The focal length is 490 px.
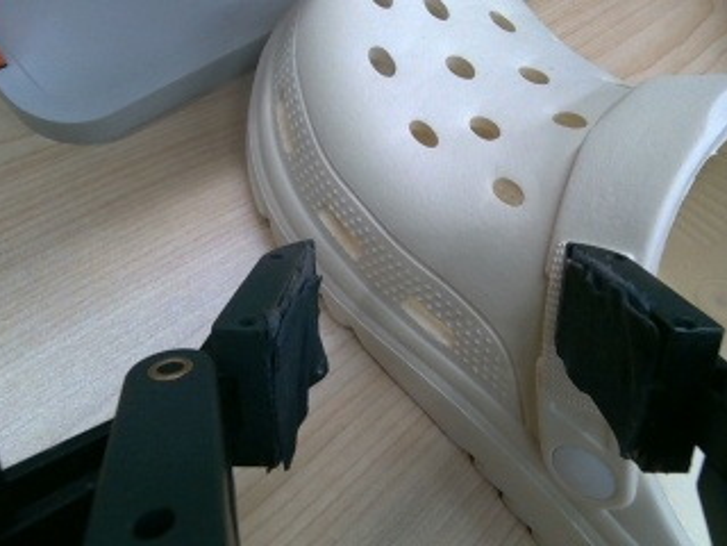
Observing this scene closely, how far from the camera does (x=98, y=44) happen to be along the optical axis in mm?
175

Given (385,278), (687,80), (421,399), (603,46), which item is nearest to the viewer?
(687,80)

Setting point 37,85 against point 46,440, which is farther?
point 37,85

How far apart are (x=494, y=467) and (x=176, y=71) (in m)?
0.172

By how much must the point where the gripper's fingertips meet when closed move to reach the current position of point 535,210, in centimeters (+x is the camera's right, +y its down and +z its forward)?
(2.5, -1.7, 0.4)

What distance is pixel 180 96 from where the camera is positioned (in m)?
0.182

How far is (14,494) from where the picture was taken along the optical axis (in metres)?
0.063

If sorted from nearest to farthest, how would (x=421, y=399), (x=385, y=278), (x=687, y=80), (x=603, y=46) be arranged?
1. (x=687, y=80)
2. (x=385, y=278)
3. (x=421, y=399)
4. (x=603, y=46)

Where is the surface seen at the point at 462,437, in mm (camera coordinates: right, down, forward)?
(32, 53, 157)

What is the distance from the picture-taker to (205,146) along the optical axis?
0.598 ft

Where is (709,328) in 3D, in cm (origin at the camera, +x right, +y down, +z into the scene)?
(4.5, 0.7, 6.2)

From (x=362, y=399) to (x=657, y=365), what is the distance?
113 mm

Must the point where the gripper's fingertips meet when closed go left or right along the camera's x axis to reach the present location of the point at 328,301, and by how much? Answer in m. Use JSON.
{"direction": "left", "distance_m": 0.028}

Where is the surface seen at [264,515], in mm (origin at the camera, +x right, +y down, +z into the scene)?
(-29, 73, 149)

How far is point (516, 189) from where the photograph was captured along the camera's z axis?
0.390ft

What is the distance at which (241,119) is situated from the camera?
18.9 cm

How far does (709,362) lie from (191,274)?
14.6cm

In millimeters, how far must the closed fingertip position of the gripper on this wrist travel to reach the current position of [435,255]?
17

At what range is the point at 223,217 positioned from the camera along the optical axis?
17.5cm

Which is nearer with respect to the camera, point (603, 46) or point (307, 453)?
point (307, 453)

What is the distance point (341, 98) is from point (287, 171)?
30mm

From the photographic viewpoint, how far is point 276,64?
6.13 inches

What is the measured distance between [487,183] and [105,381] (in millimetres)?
124

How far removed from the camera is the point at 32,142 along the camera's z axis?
168mm

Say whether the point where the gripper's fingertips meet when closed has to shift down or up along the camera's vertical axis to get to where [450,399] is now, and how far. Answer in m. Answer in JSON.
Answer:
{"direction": "down", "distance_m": 0.036}

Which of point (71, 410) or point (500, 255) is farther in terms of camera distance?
point (71, 410)

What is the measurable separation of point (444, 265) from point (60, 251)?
12.1 cm
